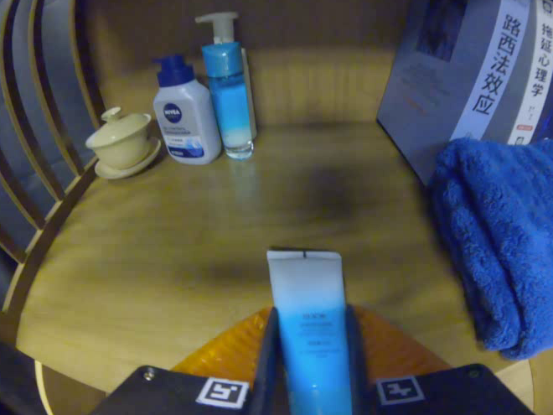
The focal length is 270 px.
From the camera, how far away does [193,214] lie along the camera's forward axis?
9.51 inches

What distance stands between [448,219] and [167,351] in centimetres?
22.2

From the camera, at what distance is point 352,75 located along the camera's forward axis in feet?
0.99

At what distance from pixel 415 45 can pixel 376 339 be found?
0.32 metres

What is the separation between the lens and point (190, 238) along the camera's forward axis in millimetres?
219

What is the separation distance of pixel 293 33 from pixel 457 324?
1.184 feet

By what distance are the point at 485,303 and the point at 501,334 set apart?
0.03m

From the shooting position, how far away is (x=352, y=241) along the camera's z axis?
20.0cm

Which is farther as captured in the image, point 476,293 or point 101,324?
point 101,324

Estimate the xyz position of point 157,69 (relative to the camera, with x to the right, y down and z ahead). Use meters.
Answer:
(-0.159, -0.199, 0.285)

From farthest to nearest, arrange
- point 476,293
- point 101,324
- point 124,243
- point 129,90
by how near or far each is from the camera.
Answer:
point 129,90
point 124,243
point 101,324
point 476,293

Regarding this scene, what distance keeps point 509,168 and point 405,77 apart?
0.19 meters

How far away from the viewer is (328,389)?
3.98 inches

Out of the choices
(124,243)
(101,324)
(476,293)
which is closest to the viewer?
(476,293)

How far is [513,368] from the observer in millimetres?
93

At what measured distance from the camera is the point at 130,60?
0.884ft

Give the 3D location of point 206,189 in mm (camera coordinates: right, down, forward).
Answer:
(-70, -20, 267)

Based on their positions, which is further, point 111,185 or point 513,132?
point 111,185

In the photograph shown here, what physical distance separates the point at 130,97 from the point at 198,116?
0.503 feet

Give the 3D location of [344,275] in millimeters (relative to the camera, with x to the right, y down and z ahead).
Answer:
(45, 53, 177)

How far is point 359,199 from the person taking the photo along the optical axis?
234mm

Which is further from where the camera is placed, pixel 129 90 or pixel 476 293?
pixel 129 90

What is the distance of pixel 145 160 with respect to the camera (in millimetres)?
298
